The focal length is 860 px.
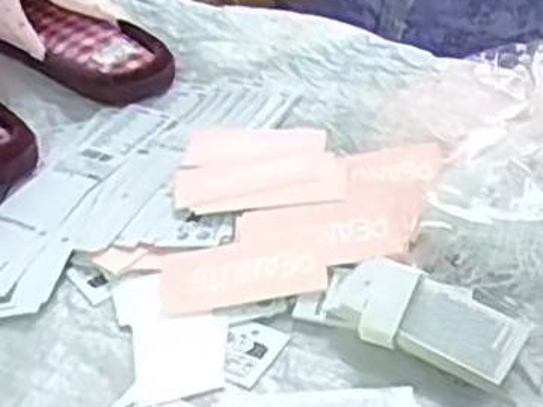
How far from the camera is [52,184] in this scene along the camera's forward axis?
0.59m

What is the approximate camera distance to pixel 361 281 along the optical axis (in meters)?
0.47

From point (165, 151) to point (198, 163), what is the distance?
0.03 meters

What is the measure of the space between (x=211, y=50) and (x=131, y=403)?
335 millimetres

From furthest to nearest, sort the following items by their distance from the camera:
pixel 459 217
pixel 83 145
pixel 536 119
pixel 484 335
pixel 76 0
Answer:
1. pixel 76 0
2. pixel 83 145
3. pixel 536 119
4. pixel 459 217
5. pixel 484 335

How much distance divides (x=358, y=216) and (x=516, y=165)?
0.10m

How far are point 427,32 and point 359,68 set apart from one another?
1.386ft

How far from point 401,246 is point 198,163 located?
16.1 cm

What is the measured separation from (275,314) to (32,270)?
15.1cm

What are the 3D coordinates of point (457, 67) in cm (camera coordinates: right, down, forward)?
(14.5, -10.6, 65.4)

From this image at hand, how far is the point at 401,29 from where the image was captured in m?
1.06

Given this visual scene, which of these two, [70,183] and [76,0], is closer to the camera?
[70,183]

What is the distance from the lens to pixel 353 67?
0.68 meters

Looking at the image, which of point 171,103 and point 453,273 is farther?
point 171,103

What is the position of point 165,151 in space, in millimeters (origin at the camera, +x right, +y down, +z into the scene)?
(-71, -36, 604)

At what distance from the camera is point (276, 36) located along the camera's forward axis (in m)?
0.71

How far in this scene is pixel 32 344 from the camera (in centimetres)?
49.4

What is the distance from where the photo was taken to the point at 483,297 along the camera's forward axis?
476mm

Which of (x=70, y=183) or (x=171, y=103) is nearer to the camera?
(x=70, y=183)

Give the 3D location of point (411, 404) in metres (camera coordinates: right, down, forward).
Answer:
(0.070, 0.100, 0.428)

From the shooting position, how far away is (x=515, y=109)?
57.1 cm

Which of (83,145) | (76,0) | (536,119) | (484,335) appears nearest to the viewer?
(484,335)

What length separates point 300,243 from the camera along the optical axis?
0.51 m
